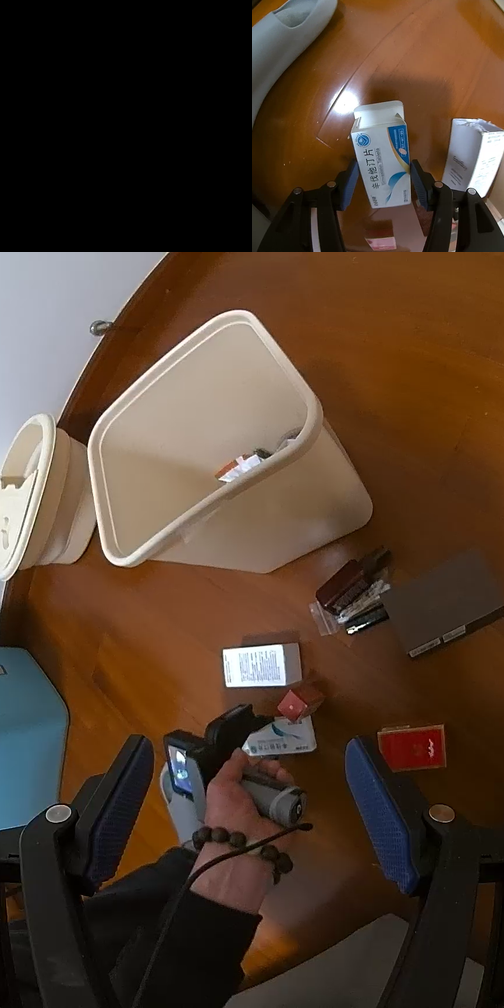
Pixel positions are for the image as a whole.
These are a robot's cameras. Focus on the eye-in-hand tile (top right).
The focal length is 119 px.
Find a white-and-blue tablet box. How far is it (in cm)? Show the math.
Location: (383, 155)
Opposite edges: (356, 159), (408, 151)
Apparent size = sqrt((408 - 356)^2 + (159 - 151)^2) = 53 px
Real size ≈ 4.5 cm
Depth = focal length * real size / apparent size = 119 * 4.5 / 53 = 10.1 cm
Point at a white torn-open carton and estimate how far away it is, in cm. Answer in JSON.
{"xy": [474, 155], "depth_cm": 9.5}
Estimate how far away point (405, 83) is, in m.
0.111
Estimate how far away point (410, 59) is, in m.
0.103
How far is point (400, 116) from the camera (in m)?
0.111
